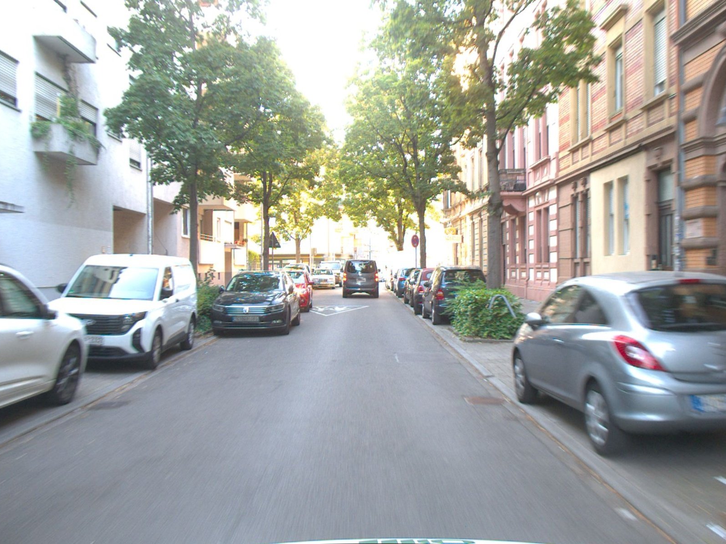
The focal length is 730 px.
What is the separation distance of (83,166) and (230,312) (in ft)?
23.5

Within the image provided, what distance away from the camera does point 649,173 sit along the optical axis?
16998mm

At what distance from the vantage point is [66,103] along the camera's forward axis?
20.7 metres

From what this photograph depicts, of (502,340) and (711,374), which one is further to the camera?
(502,340)

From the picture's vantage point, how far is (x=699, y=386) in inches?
224

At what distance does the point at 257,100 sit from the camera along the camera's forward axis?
66.0 feet

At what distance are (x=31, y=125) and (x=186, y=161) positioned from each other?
3795mm

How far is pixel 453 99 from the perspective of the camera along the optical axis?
16399 mm

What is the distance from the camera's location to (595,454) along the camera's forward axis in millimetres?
6284

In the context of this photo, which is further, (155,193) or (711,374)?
(155,193)

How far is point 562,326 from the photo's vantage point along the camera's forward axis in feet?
23.8

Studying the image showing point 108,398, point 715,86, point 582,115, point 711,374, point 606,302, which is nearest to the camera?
point 711,374

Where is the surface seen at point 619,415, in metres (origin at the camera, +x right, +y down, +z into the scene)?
(2.07, 1.11, 5.87)

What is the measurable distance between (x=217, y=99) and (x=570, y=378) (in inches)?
613

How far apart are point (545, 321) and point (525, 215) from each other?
22.4 metres

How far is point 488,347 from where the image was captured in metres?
14.6

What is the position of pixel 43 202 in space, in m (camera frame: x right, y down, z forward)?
(-8.22, -1.69, 19.00)

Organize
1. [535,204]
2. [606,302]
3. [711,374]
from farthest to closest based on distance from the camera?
[535,204] → [606,302] → [711,374]

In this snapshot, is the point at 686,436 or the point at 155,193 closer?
the point at 686,436

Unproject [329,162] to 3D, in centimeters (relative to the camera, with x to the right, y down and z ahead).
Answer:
(-237, -739, 5184)

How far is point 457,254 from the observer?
171 feet

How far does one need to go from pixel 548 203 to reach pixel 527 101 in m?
9.77

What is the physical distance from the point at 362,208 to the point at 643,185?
36292 millimetres
